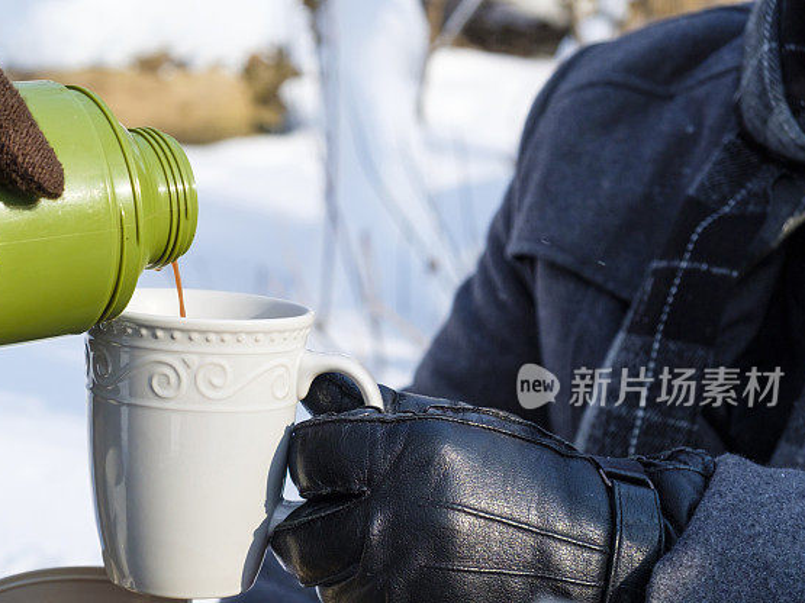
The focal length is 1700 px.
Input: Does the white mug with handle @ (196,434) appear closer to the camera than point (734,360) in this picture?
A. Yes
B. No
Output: A
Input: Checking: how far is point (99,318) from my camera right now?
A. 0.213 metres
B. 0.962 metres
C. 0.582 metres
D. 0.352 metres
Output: C
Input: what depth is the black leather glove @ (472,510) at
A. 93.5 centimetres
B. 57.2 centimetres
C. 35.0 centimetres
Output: B
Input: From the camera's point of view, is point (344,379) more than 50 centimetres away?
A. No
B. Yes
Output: B
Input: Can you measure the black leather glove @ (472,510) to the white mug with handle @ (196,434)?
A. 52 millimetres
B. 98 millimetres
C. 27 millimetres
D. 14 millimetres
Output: B
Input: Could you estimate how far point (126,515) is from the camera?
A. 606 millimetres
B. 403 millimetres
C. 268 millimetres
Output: A
